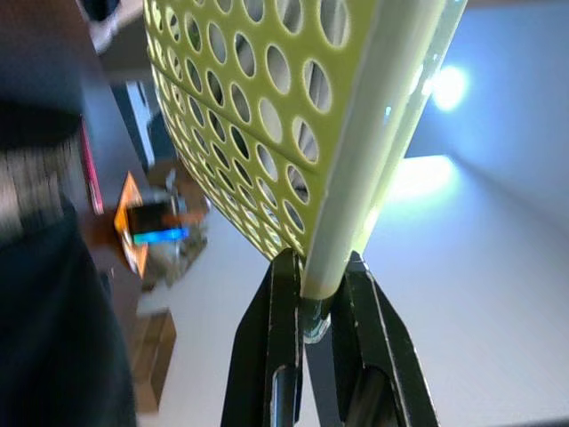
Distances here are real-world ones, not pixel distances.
What's the spatial distance between the point at (x=297, y=202) and the point at (x=207, y=76)?
Somewhere around 4.8 centimetres.
What's farther from the viewpoint: the point at (x=297, y=202) or the point at (x=234, y=204)?
The point at (x=234, y=204) is farther.
Compare the point at (x=282, y=106) with the point at (x=268, y=215): which one is closer to the camera?
I'd say the point at (x=282, y=106).
From this vantage point, how far off is the point at (x=207, y=76)?
Roughly 10.7 centimetres from the viewpoint.
Tell me how far into the scene the point at (x=261, y=102) sits, measured from the camera.
About 8.7 centimetres.
